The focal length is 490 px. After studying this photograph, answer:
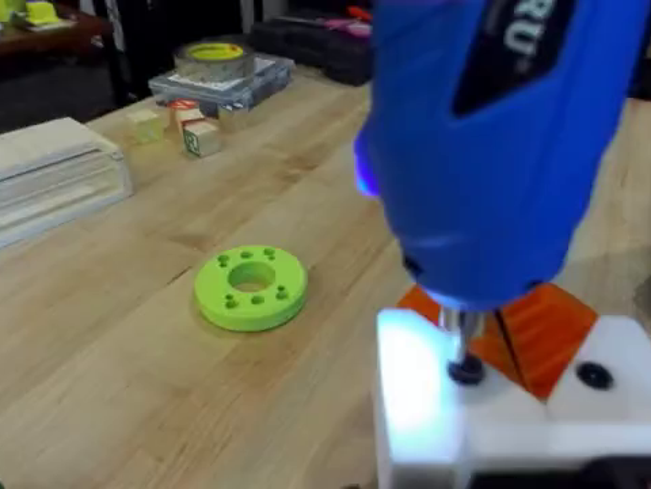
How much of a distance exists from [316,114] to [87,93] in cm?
269.9

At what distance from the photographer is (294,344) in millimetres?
371

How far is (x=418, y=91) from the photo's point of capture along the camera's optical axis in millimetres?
97

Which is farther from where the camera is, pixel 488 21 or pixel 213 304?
pixel 213 304

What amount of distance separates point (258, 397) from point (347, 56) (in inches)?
23.74

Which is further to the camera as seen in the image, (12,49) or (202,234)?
(12,49)

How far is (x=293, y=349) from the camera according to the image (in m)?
0.366

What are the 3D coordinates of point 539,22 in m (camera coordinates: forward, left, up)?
(0.086, -0.038, 0.039)

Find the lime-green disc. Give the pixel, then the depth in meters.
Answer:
[251, 288], 0.414 meters

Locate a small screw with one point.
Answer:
(467, 367)

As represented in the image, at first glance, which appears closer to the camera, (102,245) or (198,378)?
(198,378)

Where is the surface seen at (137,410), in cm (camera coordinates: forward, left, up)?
(32.5, 12.0, -10.7)

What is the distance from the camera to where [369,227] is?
1.615 ft

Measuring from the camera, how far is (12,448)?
0.305m

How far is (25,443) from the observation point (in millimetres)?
307

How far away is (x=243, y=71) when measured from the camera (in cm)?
71.9

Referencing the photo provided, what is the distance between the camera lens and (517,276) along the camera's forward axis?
116mm

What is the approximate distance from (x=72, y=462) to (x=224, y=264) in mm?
177

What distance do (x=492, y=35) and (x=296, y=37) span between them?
81.4 cm
